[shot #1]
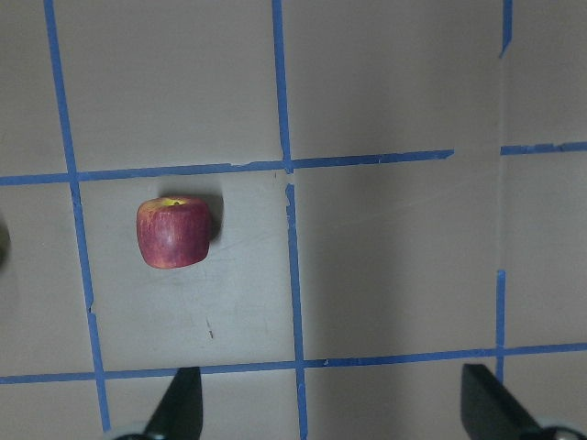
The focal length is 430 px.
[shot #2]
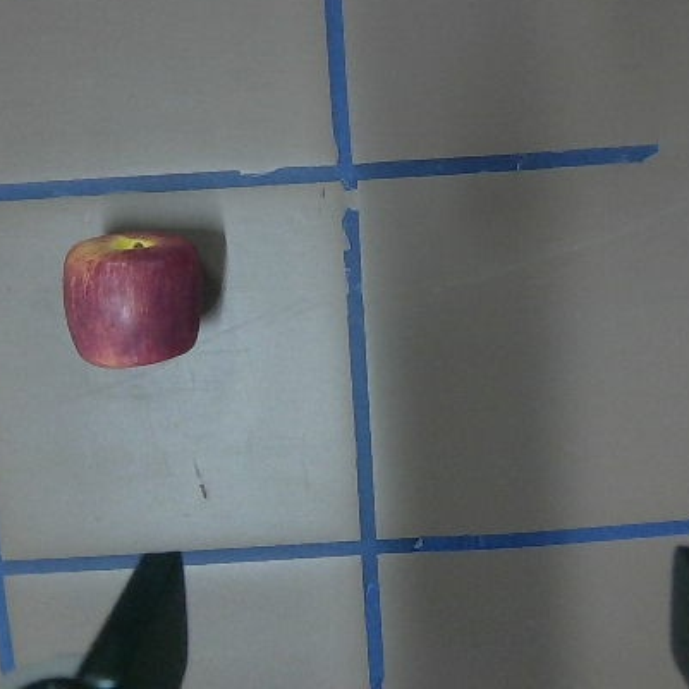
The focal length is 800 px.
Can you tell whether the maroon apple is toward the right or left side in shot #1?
Left.
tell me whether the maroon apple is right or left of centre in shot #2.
Left.
